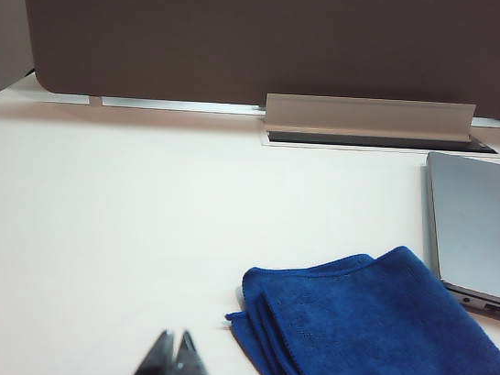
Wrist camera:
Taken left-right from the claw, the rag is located 12.3 centimeters to the right.
